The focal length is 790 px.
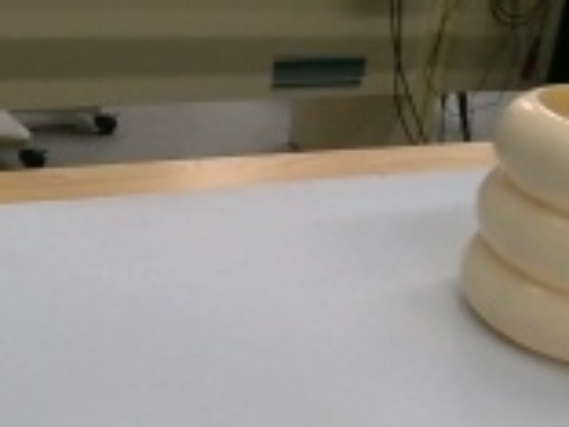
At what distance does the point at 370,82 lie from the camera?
1.733 meters

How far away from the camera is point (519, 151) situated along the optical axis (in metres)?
0.335

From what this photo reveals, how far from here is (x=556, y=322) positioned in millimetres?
337

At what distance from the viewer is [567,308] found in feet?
1.099

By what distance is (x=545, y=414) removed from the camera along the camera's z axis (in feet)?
1.029

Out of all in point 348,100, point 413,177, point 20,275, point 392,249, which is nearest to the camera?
point 20,275

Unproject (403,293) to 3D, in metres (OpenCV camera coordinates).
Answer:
(0.056, 0.039, 0.388)

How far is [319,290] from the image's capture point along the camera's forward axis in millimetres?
380

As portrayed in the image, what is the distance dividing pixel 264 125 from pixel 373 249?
6.409 feet

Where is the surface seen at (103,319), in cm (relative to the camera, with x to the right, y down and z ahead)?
(-7.8, 4.6, 33.4)

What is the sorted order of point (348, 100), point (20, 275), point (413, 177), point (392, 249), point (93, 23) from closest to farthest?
point (20, 275) → point (392, 249) → point (413, 177) → point (93, 23) → point (348, 100)

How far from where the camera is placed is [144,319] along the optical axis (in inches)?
13.33

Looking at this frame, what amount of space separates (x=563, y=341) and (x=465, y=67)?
1526 millimetres

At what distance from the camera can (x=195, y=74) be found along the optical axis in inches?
61.83

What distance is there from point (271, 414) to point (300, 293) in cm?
9.3

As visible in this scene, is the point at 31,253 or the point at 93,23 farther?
the point at 93,23

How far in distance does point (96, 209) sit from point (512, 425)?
0.790ft

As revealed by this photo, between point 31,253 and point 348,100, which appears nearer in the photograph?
point 31,253

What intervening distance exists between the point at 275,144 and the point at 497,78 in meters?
0.707

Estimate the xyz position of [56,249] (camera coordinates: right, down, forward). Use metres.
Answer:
(-0.114, 0.018, 0.384)

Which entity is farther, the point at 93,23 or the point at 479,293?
the point at 93,23

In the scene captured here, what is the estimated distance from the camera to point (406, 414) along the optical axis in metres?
0.302

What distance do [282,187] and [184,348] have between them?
18.5 centimetres
